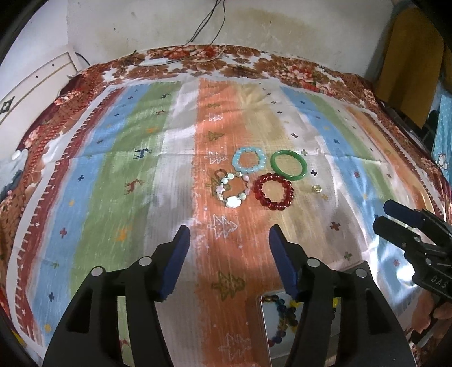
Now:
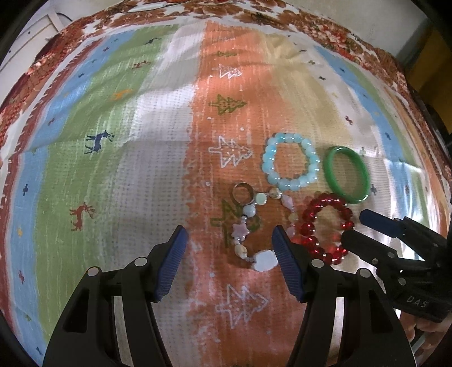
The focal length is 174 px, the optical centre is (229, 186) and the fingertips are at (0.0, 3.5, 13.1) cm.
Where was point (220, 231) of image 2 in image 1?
[209, 189]
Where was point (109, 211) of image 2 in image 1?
[152, 182]
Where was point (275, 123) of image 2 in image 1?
[240, 143]
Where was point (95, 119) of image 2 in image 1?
[139, 141]
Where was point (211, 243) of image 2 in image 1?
[205, 193]
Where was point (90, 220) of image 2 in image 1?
[140, 186]
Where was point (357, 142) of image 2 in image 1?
[299, 147]
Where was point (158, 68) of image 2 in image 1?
[172, 115]
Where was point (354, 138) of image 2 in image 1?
[297, 145]
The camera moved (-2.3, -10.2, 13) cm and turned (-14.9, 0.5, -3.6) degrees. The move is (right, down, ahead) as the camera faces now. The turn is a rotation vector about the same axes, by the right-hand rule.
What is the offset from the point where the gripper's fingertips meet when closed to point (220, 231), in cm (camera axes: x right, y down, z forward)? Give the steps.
Same point in image 1: (209, 189)
Lens distortion: small
Without the rotation = (209, 189) rotated by (14.9, -0.5, 3.6) degrees = (208, 142)
Disparity in y = 142 - 231 = -89 px
Pixels from centre = 142 - 186 = -44 px
Depth = (focal length · move down - pixels from centre · move ahead) / disparity = (174 · (-10.2) - (-44) · 13) / (-89) = (-1774.8 - (-572)) / (-89) = -1202.8 / (-89) = 13.5 cm
Right of the camera = (x - centre x) · depth / focal length = (220 - 229) · 13.5 / 174 = -0.7 cm
Down from the camera = (y - centre y) · depth / focal length = (231 - 186) · 13.5 / 174 = 3.5 cm
From the fingertips = (right, down, depth) - fingertips = (-0.7, 3.5, 13.5) - (0.0, 3.5, 13.1) = (-0.7, 0.0, 0.4) cm
Would the fingertips close on that exact spot? yes
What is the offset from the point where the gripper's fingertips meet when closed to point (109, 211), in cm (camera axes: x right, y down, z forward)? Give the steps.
Same point in image 1: (152, 182)
Lens distortion: large, but it mostly cancels out here
Without the rotation = (152, 182) rotated by (14.9, -0.5, 3.6) degrees = (149, 130)
Disparity in y = 130 - 211 = -81 px
Pixels from centre = 130 - 186 = -56 px
Depth = (focal length · move down - pixels from centre · move ahead) / disparity = (174 · (-10.2) - (-56) · 13) / (-81) = (-1774.8 - (-728)) / (-81) = -1046.8 / (-81) = 12.9 cm
Right of the camera ≈ -10.9 cm
Down from the camera ≈ 2.3 cm
From the fingertips = (right, down, depth) - fingertips = (-10.9, 2.3, 12.9) - (0.0, 3.5, 13.1) = (-10.9, -1.2, -0.2) cm
Would the fingertips close on that exact spot? no
